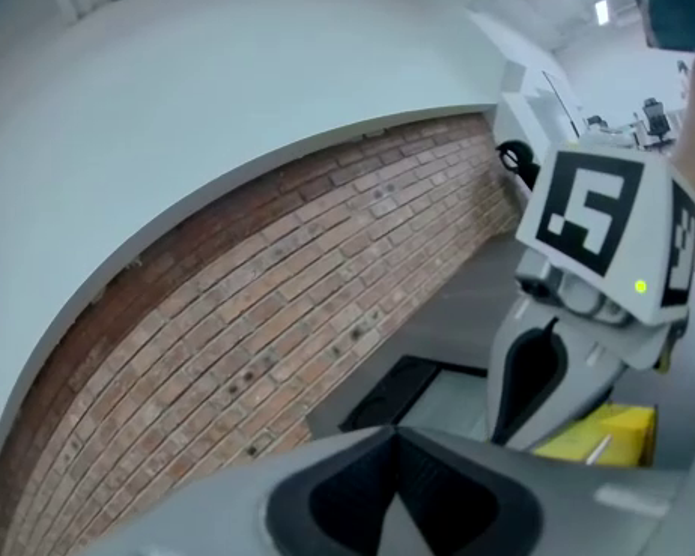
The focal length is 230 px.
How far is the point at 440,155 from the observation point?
3.467ft

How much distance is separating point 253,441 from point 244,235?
66.2 centimetres

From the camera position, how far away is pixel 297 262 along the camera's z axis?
0.753 m

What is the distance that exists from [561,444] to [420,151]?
1201 millimetres

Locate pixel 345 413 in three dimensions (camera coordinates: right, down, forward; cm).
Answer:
(-1.5, 36.5, 54.6)

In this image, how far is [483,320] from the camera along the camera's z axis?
0.531 meters

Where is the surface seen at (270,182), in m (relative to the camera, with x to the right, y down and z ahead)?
(-0.264, -0.325, 0.756)

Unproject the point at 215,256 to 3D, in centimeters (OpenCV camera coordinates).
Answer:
(-40.4, -7.5, 67.3)

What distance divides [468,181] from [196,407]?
5.093 ft

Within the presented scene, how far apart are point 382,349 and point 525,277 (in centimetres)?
68.7

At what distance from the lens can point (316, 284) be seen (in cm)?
76.2

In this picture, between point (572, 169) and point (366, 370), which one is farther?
point (366, 370)

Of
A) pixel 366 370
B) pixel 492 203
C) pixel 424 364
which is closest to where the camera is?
pixel 424 364

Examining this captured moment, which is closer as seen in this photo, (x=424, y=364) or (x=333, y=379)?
(x=424, y=364)

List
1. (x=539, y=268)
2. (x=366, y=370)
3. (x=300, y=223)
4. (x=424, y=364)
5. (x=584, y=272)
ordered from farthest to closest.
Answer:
1. (x=300, y=223)
2. (x=366, y=370)
3. (x=424, y=364)
4. (x=539, y=268)
5. (x=584, y=272)

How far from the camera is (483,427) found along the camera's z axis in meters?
0.217

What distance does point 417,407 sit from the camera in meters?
0.327

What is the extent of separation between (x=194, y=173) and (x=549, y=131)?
2798mm

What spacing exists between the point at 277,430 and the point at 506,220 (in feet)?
5.210

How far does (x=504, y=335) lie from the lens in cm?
14.5

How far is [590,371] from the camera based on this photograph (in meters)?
0.071

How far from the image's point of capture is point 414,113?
0.879 metres

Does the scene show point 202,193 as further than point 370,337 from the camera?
No
